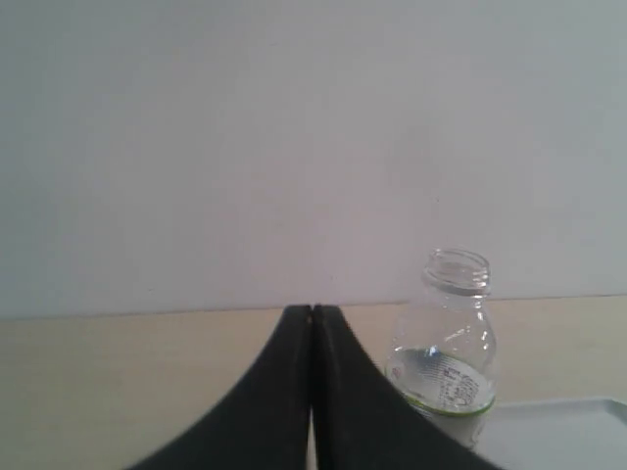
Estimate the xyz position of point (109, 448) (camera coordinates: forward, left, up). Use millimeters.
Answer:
(419, 174, -203)

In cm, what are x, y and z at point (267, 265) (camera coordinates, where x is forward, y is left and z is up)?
(65.9, 6.0, -7.2)

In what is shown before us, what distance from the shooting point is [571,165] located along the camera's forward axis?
69.3 centimetres

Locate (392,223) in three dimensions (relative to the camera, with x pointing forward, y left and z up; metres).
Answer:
(0.672, -0.112, -0.015)

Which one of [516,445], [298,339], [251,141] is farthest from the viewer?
[251,141]

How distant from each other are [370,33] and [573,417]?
47.5 centimetres

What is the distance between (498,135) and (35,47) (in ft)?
1.838

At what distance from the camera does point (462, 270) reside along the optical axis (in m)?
0.287

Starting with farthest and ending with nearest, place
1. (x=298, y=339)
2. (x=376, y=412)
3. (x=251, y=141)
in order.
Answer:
1. (x=251, y=141)
2. (x=298, y=339)
3. (x=376, y=412)

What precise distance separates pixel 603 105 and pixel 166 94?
57.7 centimetres

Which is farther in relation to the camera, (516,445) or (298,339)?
(516,445)

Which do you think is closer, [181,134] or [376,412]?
[376,412]

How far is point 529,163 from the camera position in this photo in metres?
0.677

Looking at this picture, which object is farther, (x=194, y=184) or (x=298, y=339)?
(x=194, y=184)

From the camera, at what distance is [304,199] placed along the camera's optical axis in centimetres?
63.0

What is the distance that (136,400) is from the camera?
480mm

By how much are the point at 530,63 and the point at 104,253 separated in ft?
1.932

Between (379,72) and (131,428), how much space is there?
464 mm

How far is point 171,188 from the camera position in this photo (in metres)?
0.590

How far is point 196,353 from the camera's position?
0.566 meters

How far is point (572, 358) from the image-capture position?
624 mm

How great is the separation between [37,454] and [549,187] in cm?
68.4

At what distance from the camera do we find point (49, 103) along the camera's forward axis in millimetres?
529
